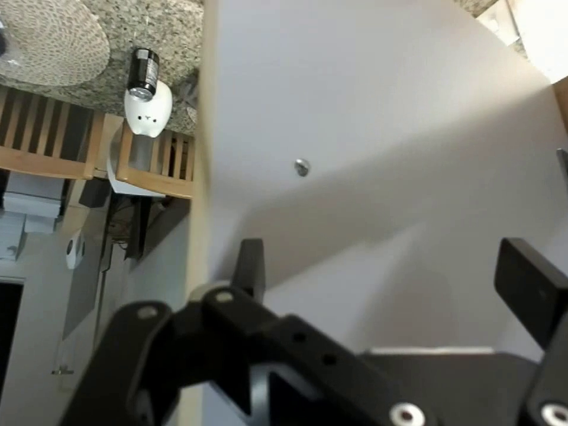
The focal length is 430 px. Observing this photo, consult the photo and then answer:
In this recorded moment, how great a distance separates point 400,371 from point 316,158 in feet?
0.449

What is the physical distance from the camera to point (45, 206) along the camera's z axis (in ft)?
13.005

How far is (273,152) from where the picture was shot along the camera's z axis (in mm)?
199

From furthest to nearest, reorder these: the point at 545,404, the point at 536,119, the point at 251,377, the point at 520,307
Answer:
the point at 536,119 > the point at 520,307 > the point at 251,377 > the point at 545,404

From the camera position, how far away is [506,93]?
371mm

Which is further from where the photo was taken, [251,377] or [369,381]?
[251,377]

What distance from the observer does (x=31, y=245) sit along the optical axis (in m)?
4.175

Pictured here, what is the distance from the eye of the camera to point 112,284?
3946 millimetres

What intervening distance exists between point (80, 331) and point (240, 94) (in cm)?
405.6

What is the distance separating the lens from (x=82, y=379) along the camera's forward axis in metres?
0.087

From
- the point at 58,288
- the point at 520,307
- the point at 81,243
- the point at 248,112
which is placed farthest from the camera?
the point at 58,288

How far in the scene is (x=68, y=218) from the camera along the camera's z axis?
3931 millimetres

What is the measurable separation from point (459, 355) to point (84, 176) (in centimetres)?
163.2

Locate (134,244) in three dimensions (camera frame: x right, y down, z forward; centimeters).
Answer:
(-102.7, 21.4, 303.6)

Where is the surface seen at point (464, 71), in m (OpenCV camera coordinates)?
(0.141, -0.111, 0.335)

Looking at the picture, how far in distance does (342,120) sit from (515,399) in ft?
0.570

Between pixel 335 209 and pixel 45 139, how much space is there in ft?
5.122

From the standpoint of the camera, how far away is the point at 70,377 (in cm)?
362.1

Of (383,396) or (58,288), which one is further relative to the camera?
(58,288)

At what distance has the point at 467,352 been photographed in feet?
0.316

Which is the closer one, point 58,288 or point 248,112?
point 248,112

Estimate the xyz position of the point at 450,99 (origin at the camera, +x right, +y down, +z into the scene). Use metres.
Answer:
(0.120, -0.082, 0.308)

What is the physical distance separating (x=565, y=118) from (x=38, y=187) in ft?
13.948
